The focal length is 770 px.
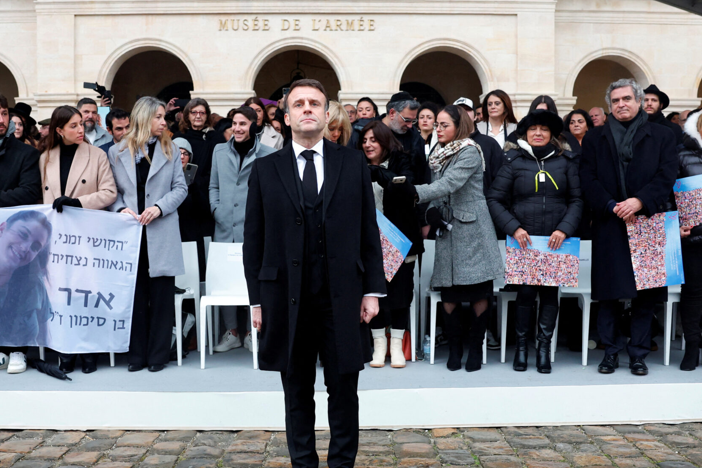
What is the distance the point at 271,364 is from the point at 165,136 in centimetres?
307

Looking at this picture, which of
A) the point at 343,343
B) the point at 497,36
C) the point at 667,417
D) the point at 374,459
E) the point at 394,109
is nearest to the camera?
the point at 343,343

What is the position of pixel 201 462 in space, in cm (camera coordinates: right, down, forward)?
(-92, 140, 464)

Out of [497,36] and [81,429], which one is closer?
[81,429]

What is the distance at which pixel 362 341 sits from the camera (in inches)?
154

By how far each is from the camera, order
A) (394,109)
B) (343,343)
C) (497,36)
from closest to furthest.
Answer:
1. (343,343)
2. (394,109)
3. (497,36)

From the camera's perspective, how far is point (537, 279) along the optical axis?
6.10 m

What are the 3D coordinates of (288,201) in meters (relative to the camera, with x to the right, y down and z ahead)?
(-0.31, -0.16, 3.86)

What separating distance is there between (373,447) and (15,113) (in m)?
5.13

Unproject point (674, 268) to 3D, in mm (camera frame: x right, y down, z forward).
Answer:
(2499, 270, 6057)

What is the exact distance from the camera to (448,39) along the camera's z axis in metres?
19.0

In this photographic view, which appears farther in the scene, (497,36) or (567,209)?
(497,36)

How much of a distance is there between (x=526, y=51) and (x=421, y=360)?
14.1 metres

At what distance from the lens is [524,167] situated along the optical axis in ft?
20.7

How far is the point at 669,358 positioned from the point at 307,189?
406 centimetres

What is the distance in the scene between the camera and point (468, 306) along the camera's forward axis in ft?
23.5

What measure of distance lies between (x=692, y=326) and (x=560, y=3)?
50.2ft

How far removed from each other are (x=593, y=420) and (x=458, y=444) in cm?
115

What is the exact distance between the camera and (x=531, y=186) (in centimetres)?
627

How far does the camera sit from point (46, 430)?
17.6 feet

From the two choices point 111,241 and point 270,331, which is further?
point 111,241

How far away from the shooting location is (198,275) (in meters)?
6.80

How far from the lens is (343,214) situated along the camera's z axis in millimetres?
3863
